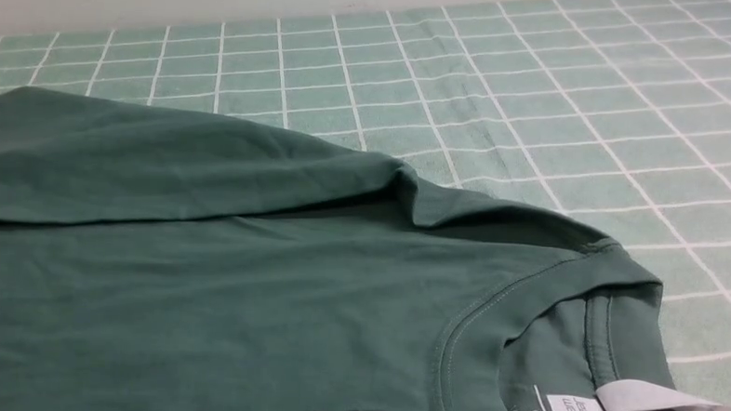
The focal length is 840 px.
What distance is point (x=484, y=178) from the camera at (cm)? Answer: It's roughly 50.0 cm from the lens.
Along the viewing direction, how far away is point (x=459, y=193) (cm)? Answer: Depth: 46.1 cm.
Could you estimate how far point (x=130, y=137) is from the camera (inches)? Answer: Its depth is about 19.9 in.
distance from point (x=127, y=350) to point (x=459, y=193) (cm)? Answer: Straight line: 19.6 cm.
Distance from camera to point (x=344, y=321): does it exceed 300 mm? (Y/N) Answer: Y.
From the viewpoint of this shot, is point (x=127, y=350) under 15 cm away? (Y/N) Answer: N.
